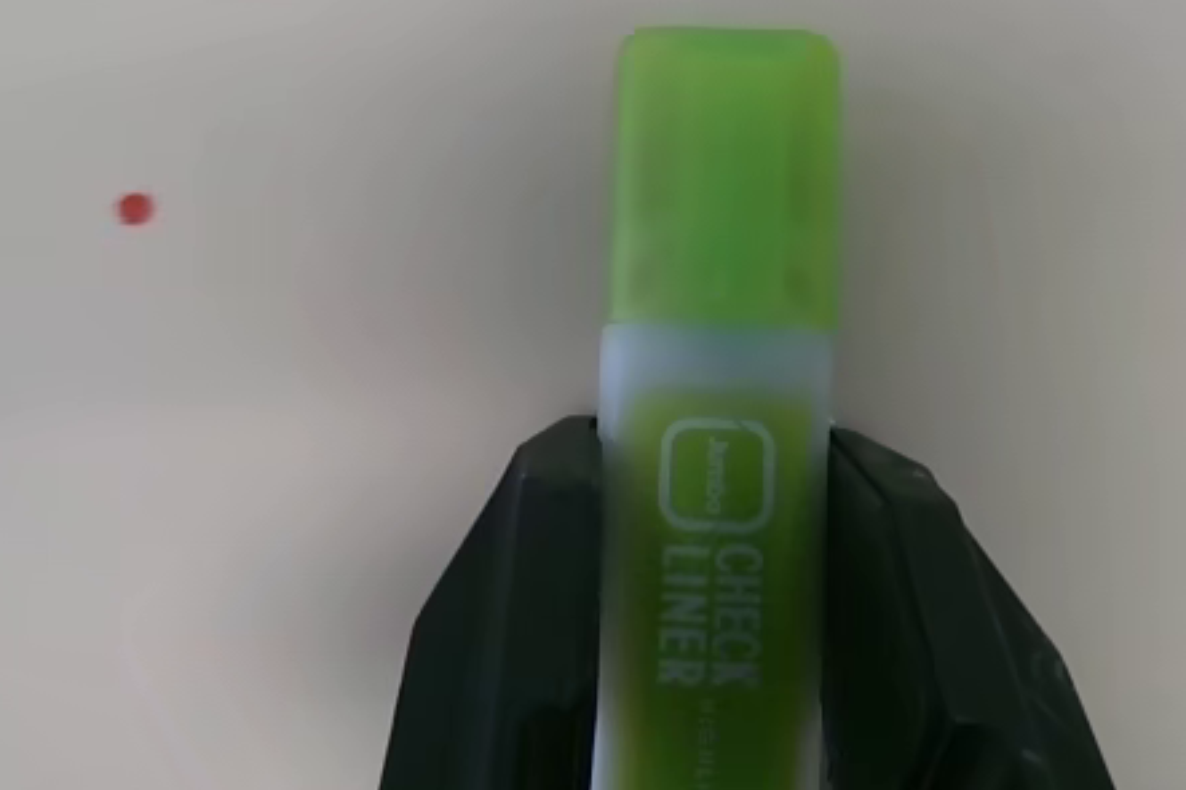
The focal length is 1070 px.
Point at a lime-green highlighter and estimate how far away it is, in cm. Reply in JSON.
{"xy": [716, 354], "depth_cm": 10.7}
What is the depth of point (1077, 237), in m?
0.118
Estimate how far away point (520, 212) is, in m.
0.124
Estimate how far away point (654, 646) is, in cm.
10.7
